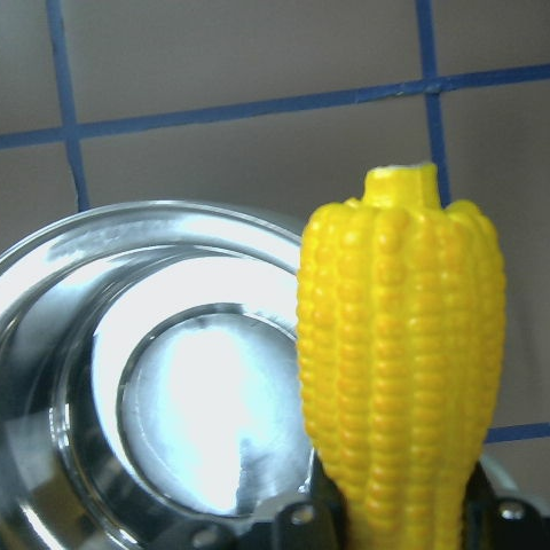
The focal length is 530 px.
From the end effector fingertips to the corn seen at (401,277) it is seven centimetres.
